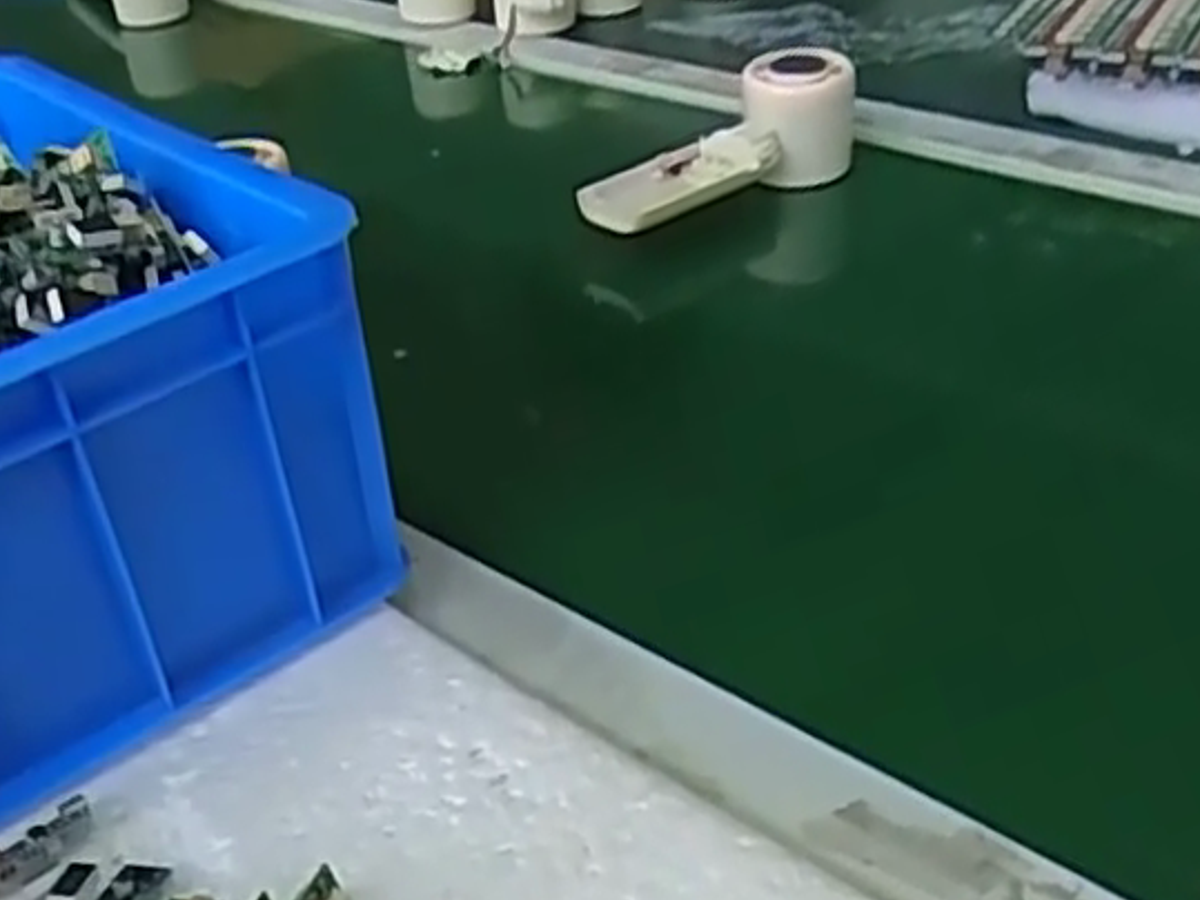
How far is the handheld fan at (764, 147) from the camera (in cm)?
69.7
